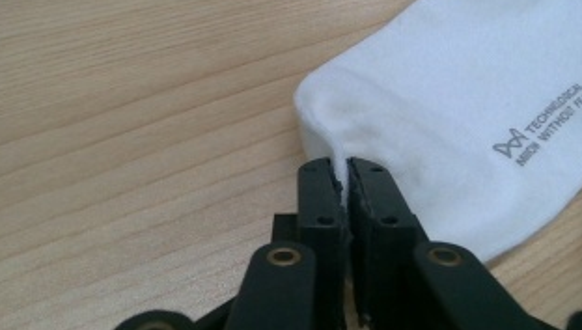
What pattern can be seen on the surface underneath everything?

The surface has a light brown wood grain pattern.

How far from the camera would you say the point at (526, 198) is (centimeters)?

10.1

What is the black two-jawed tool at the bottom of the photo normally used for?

Grasping and holding objects

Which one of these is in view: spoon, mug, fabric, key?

Fabric

